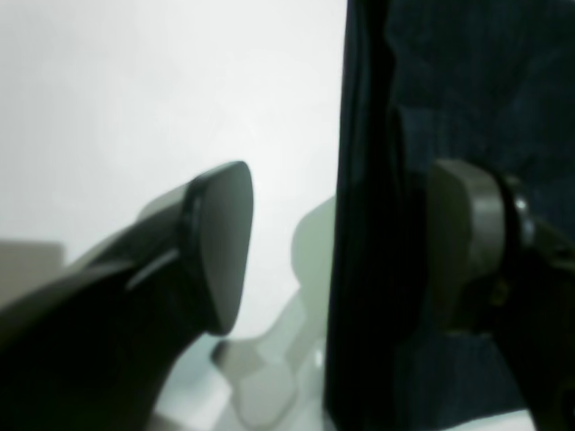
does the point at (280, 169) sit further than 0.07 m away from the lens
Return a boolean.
true
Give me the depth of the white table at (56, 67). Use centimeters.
11.3 cm
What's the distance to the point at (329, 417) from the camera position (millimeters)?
130 mm
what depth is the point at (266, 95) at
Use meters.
0.128 m
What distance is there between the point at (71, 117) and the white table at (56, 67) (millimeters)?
13 mm
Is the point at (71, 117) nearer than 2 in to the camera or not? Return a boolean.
false
